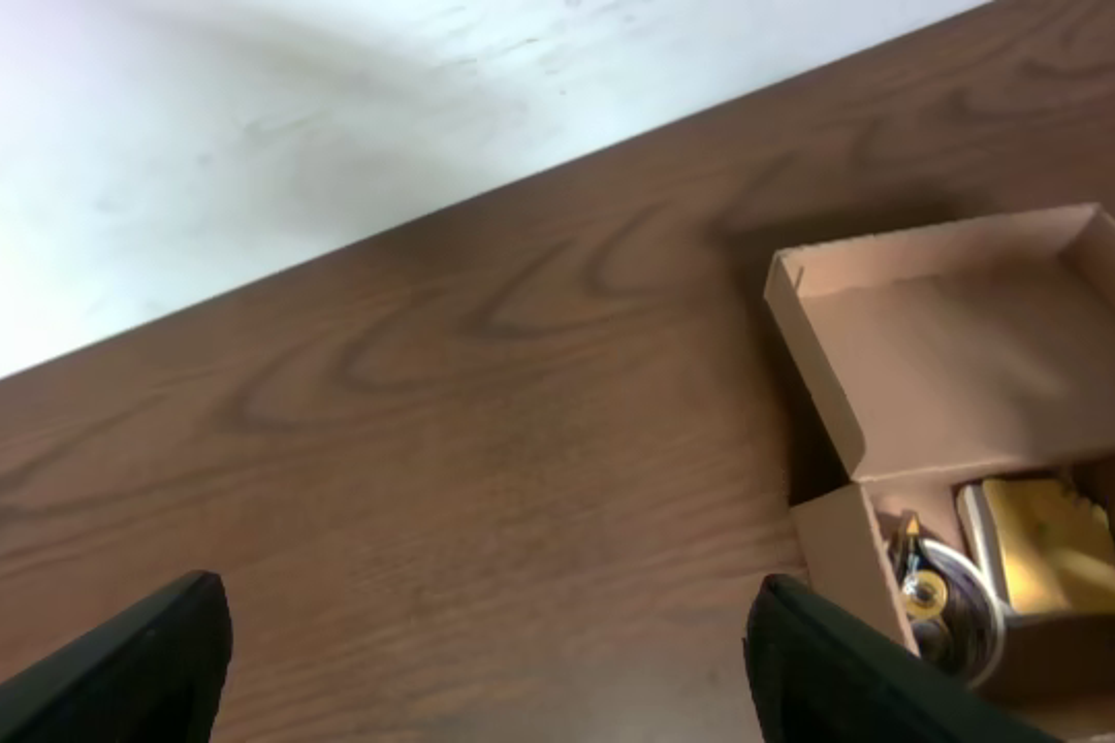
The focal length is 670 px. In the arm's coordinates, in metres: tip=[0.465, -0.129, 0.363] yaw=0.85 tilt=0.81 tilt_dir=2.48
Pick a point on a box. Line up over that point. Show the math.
Box: at (957, 322)
Going straight down, the gripper lands at: (517, 619)
Gap right in the image ≈ 0.281 m
Gap up in the image ≈ 0.176 m
Image right, in the arm's axes = (cos(yaw), sin(yaw)) = (cos(0.85), sin(0.85)) = (0.660, 0.751)
Image up, in the arm's axes = (-sin(yaw), cos(yaw)) = (-0.751, 0.660)
Move = gap right · image right + gap up · image up = 0.281 · (0.660, 0.751) + 0.176 · (-0.751, 0.660) = (0.053, 0.327) m
New position = tip + move = (0.465, -0.129) + (0.053, 0.327) = (0.518, 0.198) m
Distance to move = √(0.053² + 0.327²) = 0.331 m
Lined up already (within 0.02 m)? 0.331 ≥ 0.02, so no
